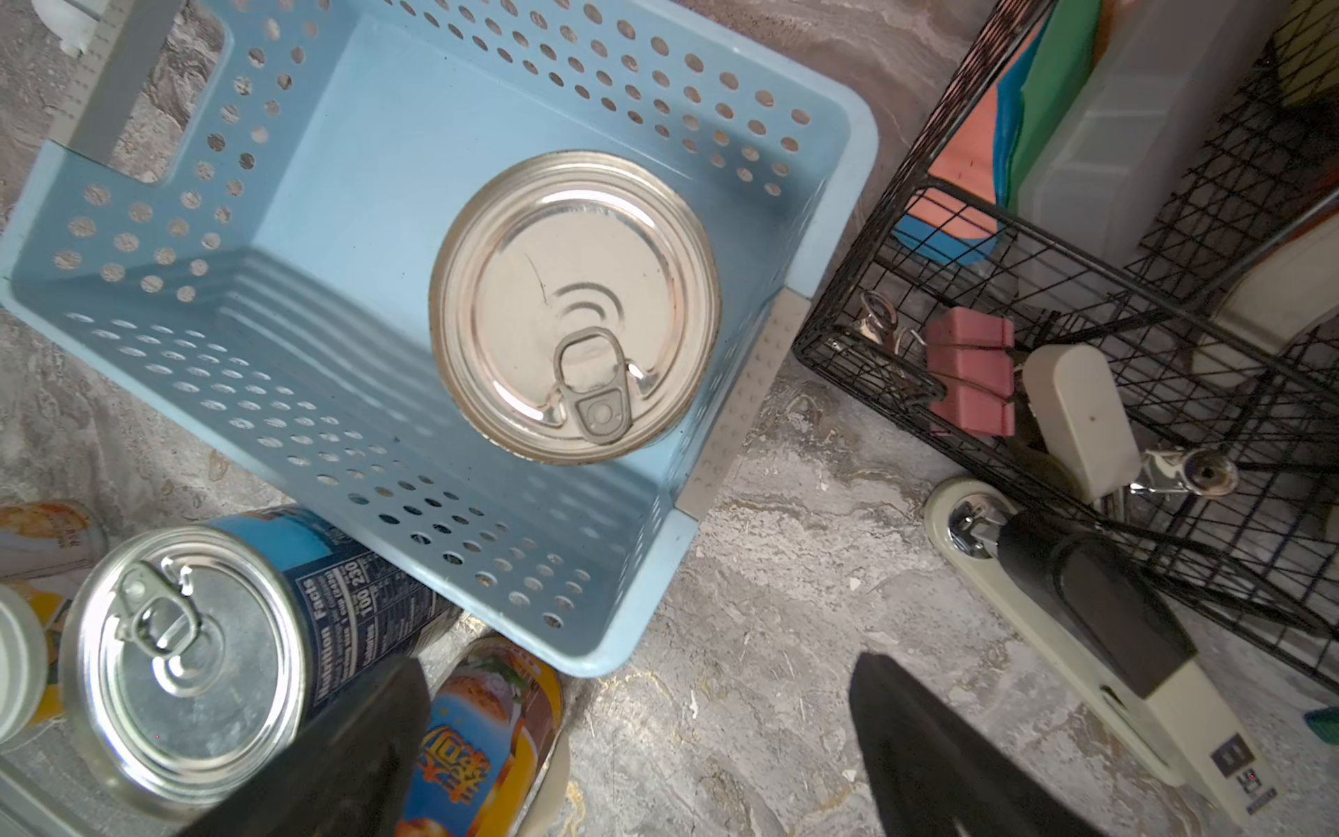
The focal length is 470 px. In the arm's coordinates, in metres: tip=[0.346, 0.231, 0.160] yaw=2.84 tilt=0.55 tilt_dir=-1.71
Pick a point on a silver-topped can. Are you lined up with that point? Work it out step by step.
Silver-topped can: pixel (574, 300)
Going straight down, the gripper lands at: (667, 588)
Gap right in the image ~ -0.026 m
Gap up in the image ~ 0.085 m
Image right, in the arm's axes = (cos(yaw), sin(yaw)) = (cos(2.84), sin(2.84)) = (-0.955, 0.297)
Image up, in the arm's axes = (-sin(yaw), cos(yaw)) = (-0.297, -0.955)
Move = gap right * image right + gap up * image up = -0.026 * (-0.955, 0.297) + 0.085 * (-0.297, -0.955) = (0.000, -0.089) m
New position = tip + move = (0.346, 0.231) + (0.000, -0.089) = (0.346, 0.142) m
Length of the move = sqrt(0.000**2 + (-0.089)**2) = 0.089 m
Lined up (within 0.02 m)? 0.089 >= 0.02, so no
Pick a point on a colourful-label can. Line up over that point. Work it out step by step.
Colourful-label can: pixel (495, 722)
Going straight down, the gripper lands at: (667, 588)
Gap right in the image ~ -0.072 m
Gap up in the image ~ -0.060 m
Image right, in the arm's axes = (cos(yaw), sin(yaw)) = (cos(2.84), sin(2.84)) = (-0.955, 0.297)
Image up, in the arm's axes = (-sin(yaw), cos(yaw)) = (-0.297, -0.955)
Move = gap right * image right + gap up * image up = -0.072 * (-0.955, 0.297) + (-0.060) * (-0.297, -0.955) = (0.087, 0.036) m
New position = tip + move = (0.346, 0.231) + (0.087, 0.036) = (0.433, 0.267) m
Length of the move = sqrt(0.087**2 + 0.036**2) = 0.094 m
Lined up before the move (within 0.02 m)? 0.094 >= 0.02, so no
